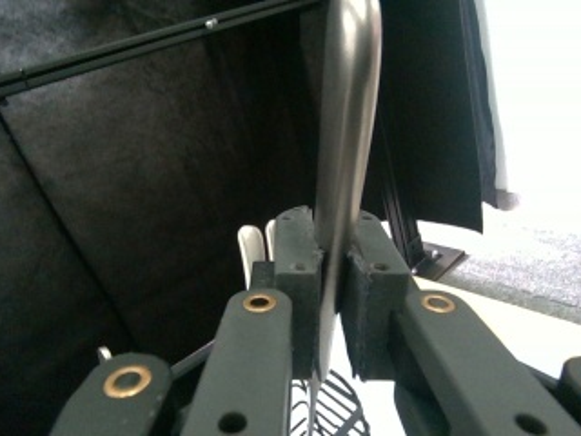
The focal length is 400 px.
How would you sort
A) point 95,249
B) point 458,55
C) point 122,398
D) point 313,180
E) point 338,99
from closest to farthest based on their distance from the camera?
1. point 122,398
2. point 338,99
3. point 95,249
4. point 458,55
5. point 313,180

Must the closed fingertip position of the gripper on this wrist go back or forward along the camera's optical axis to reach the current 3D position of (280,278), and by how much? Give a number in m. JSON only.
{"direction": "back", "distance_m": 0.034}

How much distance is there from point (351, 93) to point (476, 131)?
4.189ft

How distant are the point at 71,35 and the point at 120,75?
0.131 metres

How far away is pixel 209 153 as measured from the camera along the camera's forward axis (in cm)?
113.6

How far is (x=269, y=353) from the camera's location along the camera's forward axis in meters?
0.059

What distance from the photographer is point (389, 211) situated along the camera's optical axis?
1.494 meters

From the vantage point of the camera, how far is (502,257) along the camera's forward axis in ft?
4.844

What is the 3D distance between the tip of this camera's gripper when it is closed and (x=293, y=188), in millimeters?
1250

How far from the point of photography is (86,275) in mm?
1015

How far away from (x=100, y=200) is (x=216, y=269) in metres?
0.394

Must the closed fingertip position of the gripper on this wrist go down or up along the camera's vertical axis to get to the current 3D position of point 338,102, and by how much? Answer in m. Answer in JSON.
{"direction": "up", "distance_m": 0.028}

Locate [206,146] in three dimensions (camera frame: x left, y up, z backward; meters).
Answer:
(0.241, 0.205, -1.123)

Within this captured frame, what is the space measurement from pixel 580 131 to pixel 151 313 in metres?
1.592

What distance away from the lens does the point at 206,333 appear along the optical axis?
1.237 meters

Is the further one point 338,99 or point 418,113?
point 418,113

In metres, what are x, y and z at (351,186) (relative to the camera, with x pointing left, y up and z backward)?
(-0.012, 0.007, -0.081)

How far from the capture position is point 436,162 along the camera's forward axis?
1.322 m

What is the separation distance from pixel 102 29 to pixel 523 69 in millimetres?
1430

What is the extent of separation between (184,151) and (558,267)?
4.185 ft

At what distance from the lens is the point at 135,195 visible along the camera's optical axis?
3.438 feet

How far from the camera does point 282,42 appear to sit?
124.3cm

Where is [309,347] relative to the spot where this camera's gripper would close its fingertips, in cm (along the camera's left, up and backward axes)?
(0.4, -2.1, 3.1)

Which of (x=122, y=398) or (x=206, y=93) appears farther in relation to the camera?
(x=206, y=93)

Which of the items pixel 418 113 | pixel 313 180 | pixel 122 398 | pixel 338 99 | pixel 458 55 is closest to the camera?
pixel 122 398

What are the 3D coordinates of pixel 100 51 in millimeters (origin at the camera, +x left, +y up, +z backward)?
(418, 367, -862)

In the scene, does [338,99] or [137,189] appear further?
[137,189]
